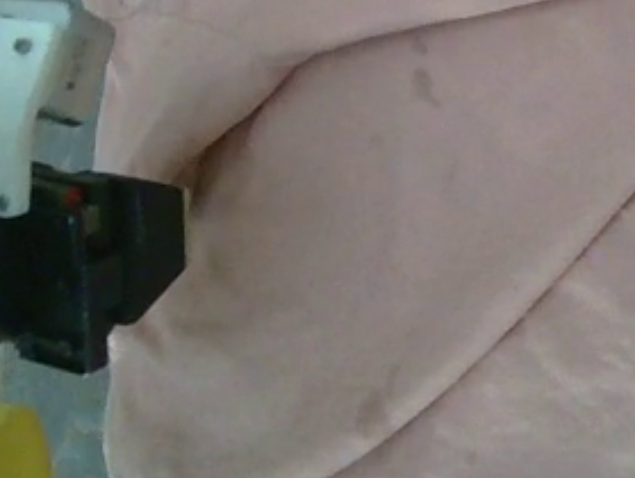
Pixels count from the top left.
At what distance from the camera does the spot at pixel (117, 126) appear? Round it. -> 20 in.
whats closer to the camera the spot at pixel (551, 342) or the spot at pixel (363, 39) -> The spot at pixel (551, 342).
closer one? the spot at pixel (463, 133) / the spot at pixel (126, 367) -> The spot at pixel (463, 133).
